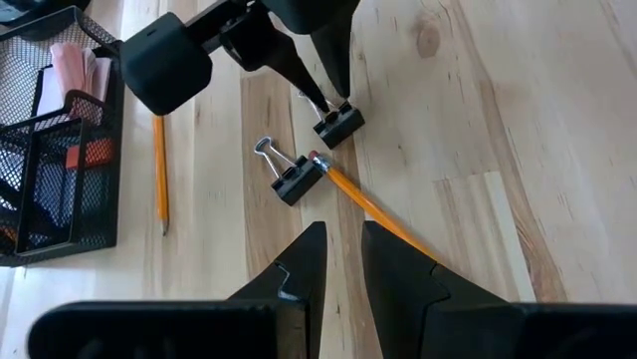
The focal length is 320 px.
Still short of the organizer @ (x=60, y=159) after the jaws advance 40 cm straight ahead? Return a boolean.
false

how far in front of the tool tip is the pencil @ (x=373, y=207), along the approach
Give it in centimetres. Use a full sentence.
The pencil @ (x=373, y=207) lies ahead of the gripper tips, along the gripper axis, by 9.8 cm.

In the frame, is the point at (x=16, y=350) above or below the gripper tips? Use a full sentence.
The point at (x=16, y=350) appears below the gripper tips in the frame.

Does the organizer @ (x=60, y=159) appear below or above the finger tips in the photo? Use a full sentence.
In the photo, the organizer @ (x=60, y=159) is above the finger tips.

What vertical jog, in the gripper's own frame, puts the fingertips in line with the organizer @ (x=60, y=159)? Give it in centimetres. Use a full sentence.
The TCP, moving up or down in gripper coordinates to center on the organizer @ (x=60, y=159), needs to go 2.5 cm down.

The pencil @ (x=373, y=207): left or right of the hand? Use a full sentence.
The lateral correction needed for the pencil @ (x=373, y=207) is to the right.

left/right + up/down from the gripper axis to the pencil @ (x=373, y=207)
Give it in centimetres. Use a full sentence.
In the gripper's own frame, pointing the fingers straight at the pencil @ (x=373, y=207) calls for a shift of 2.5 cm right and 3.3 cm down.

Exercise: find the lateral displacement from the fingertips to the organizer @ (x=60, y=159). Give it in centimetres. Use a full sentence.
The side-to-side move that centers the gripper on the organizer @ (x=60, y=159) is 25.1 cm left.

